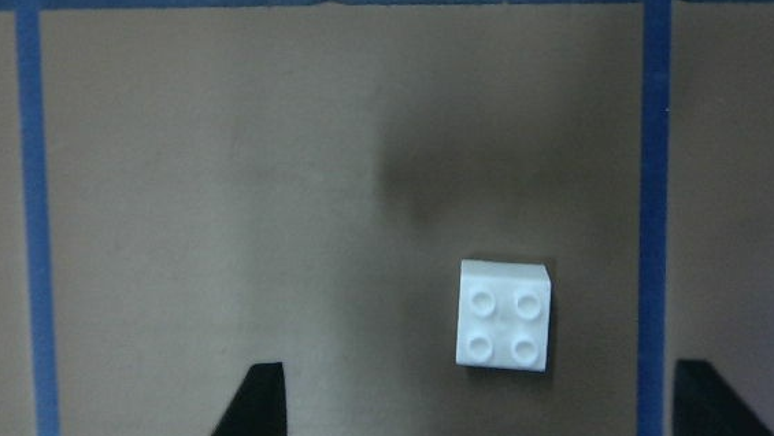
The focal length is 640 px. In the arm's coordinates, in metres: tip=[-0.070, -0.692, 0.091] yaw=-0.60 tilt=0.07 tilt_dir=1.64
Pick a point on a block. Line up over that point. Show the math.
Block: at (504, 302)
Where the gripper would land: (478, 294)
Offset right in the image ≈ 0.010 m
Offset up in the image ≈ -0.004 m
Image right, in the arm's axes = (cos(yaw), sin(yaw)) = (cos(-0.60), sin(-0.60)) = (0.825, -0.565)
Image up, in the arm's axes = (-sin(yaw), cos(yaw)) = (0.565, 0.825)
Move = offset right · image right + offset up · image up = 0.010 · (0.825, -0.565) + (-0.004) · (0.565, 0.825) = (0.006, -0.009) m
Target = tip + move = (-0.070, -0.692) + (0.006, -0.009) = (-0.064, -0.701) m
Distance to move = √(0.006² + (-0.009)²) = 0.011 m
Lined up before the move (within 0.02 m)? 0.011 < 0.02, so yes
